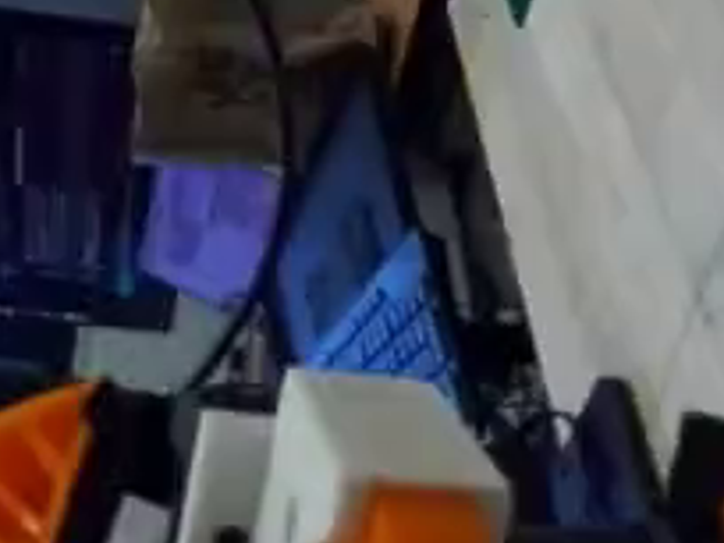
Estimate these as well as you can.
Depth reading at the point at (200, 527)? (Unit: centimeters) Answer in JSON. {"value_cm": 26.6}
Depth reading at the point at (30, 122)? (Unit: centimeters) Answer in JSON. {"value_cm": 203.2}
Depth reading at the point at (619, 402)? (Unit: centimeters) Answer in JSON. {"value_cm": 52.5}
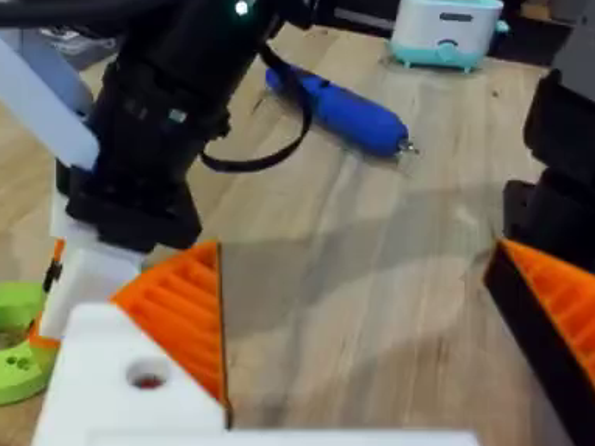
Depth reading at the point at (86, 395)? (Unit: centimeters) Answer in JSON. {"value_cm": 13.8}
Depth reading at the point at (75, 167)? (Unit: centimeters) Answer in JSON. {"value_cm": 24.8}
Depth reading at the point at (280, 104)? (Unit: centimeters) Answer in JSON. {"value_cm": 68.2}
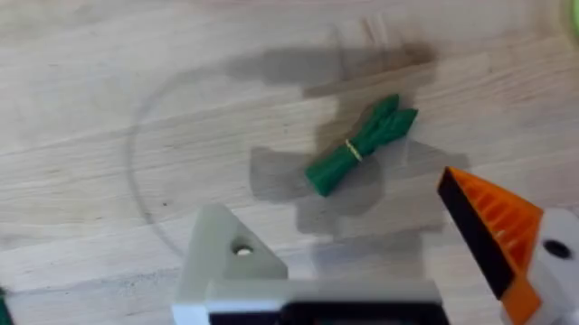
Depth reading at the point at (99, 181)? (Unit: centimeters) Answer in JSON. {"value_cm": 30.4}
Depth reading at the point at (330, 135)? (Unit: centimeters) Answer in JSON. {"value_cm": 27.9}
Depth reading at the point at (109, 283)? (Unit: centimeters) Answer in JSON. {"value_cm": 32.4}
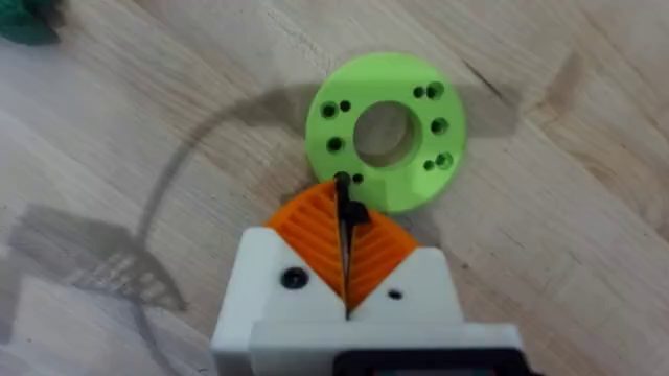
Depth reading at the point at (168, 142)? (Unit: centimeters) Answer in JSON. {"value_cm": 21.6}
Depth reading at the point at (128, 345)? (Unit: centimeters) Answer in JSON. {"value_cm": 23.5}
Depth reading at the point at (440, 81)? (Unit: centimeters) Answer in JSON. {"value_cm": 20.2}
